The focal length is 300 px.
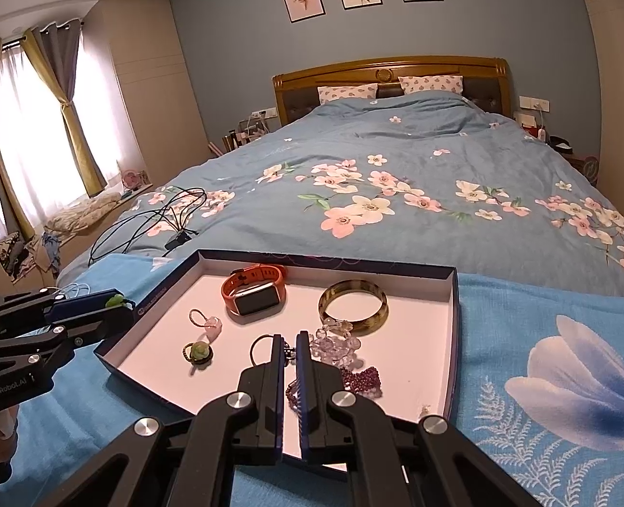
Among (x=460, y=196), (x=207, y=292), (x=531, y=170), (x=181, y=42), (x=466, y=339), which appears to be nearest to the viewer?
(x=466, y=339)

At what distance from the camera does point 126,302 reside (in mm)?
163

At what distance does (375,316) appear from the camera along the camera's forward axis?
0.239m

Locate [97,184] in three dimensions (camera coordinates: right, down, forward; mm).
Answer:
(-1806, -622, 1995)

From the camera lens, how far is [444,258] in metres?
0.412

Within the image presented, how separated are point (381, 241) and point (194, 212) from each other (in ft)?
2.124

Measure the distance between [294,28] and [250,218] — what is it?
213.8cm

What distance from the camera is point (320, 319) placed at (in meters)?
0.258

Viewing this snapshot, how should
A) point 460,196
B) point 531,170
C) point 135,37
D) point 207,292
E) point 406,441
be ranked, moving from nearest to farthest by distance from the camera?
1. point 406,441
2. point 207,292
3. point 460,196
4. point 531,170
5. point 135,37

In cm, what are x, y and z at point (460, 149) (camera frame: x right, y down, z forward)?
(55.3, -38.7, 95.3)

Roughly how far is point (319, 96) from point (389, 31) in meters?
0.756

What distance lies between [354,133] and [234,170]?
52.9 centimetres

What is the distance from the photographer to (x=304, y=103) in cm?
209.7

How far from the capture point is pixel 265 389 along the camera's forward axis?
8.4cm

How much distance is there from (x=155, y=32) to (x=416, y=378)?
3.151m

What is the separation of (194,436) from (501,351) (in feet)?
0.729

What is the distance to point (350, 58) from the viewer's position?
186.1cm

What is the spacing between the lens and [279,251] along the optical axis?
0.511 metres

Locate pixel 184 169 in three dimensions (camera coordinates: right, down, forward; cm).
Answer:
(-120.1, -82.5, 256.4)

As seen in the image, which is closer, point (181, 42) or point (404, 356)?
point (404, 356)

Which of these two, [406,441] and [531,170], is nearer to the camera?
[406,441]

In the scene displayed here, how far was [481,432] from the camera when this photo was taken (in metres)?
0.142

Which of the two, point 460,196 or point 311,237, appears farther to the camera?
point 460,196
